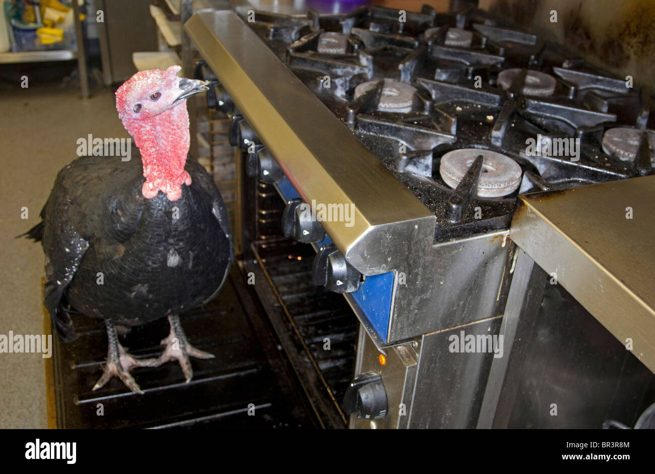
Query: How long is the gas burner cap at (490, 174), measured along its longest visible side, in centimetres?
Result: About 12.6 centimetres, I think.
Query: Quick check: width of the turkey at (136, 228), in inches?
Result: That'd be about 14.9 inches.
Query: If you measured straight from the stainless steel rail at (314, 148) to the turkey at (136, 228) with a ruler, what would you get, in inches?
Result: They're about 19.8 inches apart.
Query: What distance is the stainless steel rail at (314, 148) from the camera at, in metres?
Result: Maybe 1.495 metres.
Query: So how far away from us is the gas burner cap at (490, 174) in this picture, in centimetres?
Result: It's roughly 150.1 centimetres from the lens.
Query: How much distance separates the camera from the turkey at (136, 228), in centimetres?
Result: 183.9 centimetres.
